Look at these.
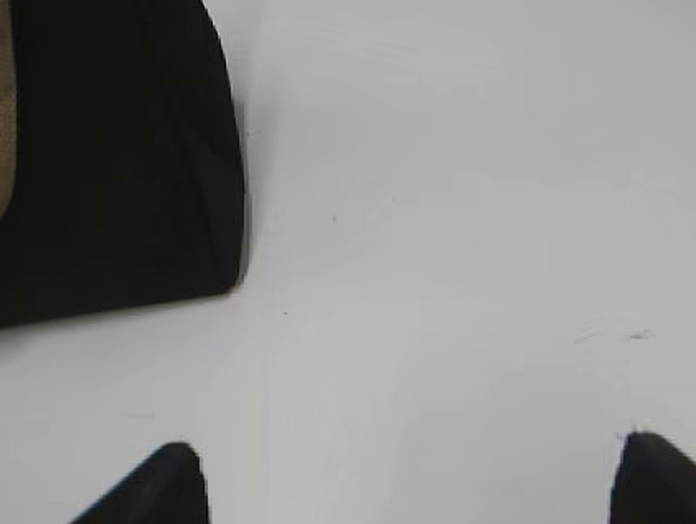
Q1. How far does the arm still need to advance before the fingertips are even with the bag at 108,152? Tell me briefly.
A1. Roughly 9.6 inches ahead of the tips.

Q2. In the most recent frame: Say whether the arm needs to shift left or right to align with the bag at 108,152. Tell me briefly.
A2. Hmm, left.

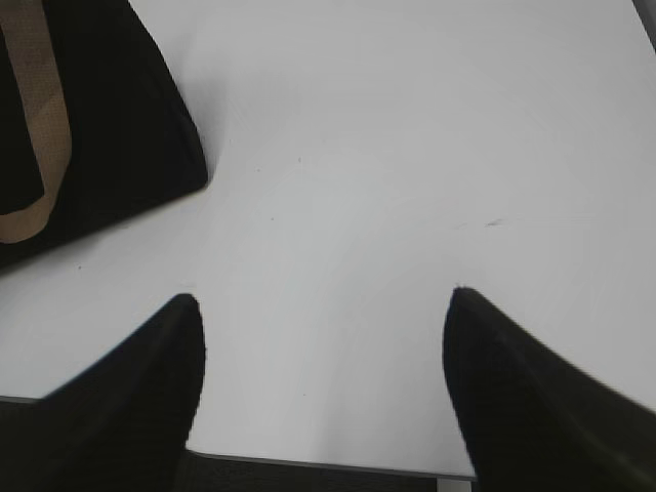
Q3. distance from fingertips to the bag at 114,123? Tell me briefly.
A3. 10.8 inches from the fingertips.

